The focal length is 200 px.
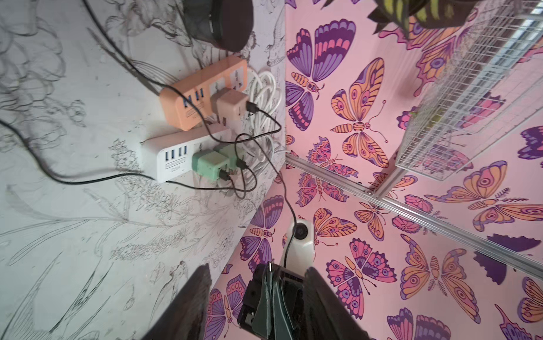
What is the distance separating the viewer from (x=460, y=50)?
38.5cm

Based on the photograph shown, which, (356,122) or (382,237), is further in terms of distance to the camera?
(382,237)

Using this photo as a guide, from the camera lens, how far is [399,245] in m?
0.772

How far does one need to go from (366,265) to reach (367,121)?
48.1cm

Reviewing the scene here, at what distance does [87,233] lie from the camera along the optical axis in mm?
227

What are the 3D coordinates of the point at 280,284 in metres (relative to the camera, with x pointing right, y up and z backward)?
(0.008, -0.101, -0.190)

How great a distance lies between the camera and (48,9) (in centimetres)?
13.7

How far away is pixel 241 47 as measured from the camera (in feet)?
0.862

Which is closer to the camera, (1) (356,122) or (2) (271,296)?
(2) (271,296)

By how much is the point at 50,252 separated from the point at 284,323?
0.842 ft

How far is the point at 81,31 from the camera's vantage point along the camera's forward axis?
0.516ft

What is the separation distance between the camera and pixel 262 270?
0.264 meters

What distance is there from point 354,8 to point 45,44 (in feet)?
1.616

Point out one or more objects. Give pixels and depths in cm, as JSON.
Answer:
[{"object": "orange power strip", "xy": [196, 97], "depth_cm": 26.2}]

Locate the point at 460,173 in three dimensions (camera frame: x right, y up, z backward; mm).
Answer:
(532, -10, -596)

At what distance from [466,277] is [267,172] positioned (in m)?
0.745

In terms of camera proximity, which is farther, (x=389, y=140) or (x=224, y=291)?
(x=224, y=291)

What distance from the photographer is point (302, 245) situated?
0.911ft
